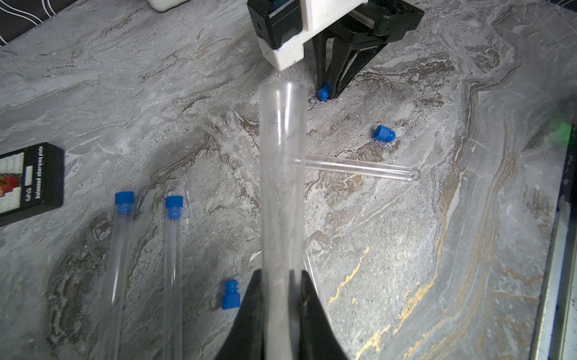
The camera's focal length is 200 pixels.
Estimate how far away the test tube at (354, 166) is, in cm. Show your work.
Real size ≈ 13.0 cm
Opposite edges: (305, 160), (419, 175)
Apparent size = √((419 − 305)² + (175 − 160)²) = 115 px
Distance = focal length × real size ÷ apparent size = 200 × 13.0 ÷ 115 = 22.6 cm
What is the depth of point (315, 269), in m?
0.196
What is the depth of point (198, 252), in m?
0.200
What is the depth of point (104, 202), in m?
0.215
